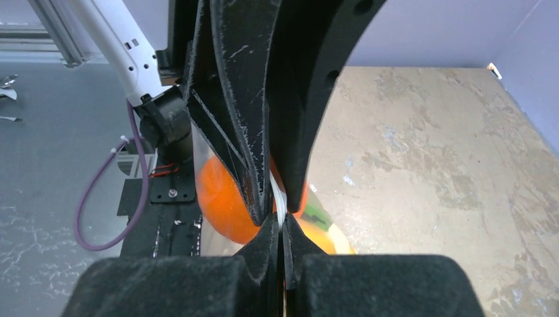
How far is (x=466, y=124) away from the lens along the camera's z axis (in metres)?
0.620

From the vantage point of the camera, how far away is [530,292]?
16.64 inches

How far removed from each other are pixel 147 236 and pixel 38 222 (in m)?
0.164

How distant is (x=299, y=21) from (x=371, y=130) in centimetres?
50.6

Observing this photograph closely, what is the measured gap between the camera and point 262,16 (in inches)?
3.67

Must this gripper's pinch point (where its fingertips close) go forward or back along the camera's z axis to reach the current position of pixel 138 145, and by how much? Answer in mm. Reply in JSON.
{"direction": "forward", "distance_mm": 260}

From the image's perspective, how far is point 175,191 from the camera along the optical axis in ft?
1.514

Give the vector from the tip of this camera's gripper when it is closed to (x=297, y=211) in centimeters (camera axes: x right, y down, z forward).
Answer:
(0.9, 0.1, 1.2)

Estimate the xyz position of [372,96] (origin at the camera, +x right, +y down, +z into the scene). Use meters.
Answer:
(0.197, -0.148, 0.645)

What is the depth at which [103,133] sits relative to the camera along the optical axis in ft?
1.712

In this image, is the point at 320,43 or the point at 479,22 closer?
the point at 320,43

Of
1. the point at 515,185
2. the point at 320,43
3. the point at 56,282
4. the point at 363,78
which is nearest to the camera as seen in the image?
the point at 320,43

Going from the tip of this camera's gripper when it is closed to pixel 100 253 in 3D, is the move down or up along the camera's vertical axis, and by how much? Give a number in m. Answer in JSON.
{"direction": "down", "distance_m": 0.103}

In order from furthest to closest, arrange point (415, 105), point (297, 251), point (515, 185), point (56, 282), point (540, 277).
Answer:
1. point (415, 105)
2. point (515, 185)
3. point (540, 277)
4. point (56, 282)
5. point (297, 251)

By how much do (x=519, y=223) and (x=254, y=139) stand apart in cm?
56.3

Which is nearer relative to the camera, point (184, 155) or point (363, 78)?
point (184, 155)

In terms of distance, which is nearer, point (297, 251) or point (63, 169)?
point (297, 251)

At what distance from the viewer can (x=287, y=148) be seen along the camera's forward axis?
0.144 metres

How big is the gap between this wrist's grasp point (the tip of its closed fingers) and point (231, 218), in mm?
34

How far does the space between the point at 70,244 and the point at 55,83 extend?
1.221ft

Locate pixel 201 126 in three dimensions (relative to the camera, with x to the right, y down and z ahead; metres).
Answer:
(-0.046, -0.020, 0.157)

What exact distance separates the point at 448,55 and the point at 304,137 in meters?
0.780

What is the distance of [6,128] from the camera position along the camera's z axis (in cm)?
51.2

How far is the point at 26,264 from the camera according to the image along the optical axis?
0.386 meters

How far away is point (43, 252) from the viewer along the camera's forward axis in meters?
0.396

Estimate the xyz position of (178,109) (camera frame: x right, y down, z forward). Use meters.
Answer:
(-0.146, -0.072, 0.393)

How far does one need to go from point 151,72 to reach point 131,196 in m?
0.202
